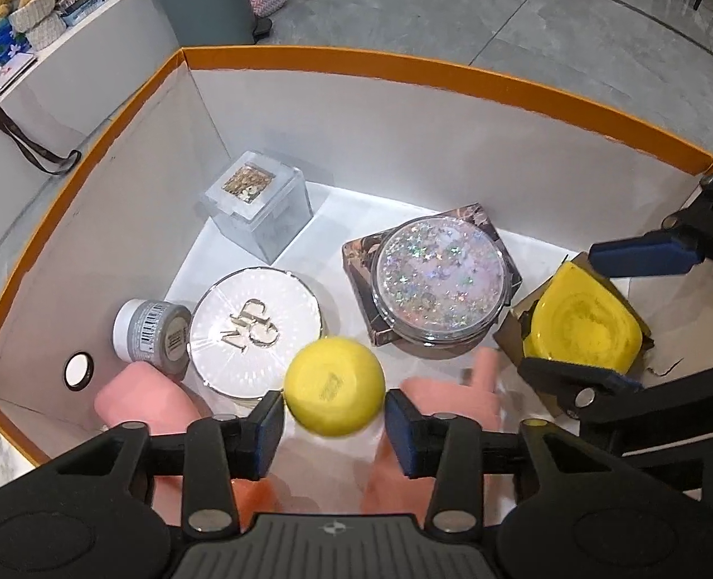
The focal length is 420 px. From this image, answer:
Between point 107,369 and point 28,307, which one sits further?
point 107,369

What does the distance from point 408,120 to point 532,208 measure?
0.287 ft

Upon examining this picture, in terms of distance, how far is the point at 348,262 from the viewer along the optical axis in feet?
0.724

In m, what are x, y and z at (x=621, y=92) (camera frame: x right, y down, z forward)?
(0.735, -0.544, 0.882)

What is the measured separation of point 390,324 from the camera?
0.648 ft

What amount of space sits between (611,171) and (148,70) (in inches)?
50.88

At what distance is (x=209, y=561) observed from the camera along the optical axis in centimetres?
4.8

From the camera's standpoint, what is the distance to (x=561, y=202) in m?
0.209

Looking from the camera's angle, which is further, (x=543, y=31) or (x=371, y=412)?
(x=543, y=31)

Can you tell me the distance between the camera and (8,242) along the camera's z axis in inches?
33.20

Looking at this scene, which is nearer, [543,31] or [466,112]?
[466,112]

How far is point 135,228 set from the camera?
206 mm

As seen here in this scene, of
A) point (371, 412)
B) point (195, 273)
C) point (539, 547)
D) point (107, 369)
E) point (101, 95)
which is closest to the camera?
point (539, 547)

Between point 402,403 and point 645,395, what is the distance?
7.3 centimetres

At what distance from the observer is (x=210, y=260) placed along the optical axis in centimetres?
25.7

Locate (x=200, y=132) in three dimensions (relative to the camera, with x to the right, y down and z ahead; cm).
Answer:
(-9.7, -10.0, 23.7)

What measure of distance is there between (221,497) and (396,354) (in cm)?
15.9

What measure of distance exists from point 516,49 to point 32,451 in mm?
1272

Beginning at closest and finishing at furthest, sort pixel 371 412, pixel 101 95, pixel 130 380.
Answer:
pixel 371 412 → pixel 130 380 → pixel 101 95

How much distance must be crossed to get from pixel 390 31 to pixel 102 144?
3.700ft

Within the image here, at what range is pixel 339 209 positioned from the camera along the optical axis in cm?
26.6

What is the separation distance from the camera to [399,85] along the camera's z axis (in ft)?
0.593

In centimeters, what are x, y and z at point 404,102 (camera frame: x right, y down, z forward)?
(2.5, -9.2, 18.9)
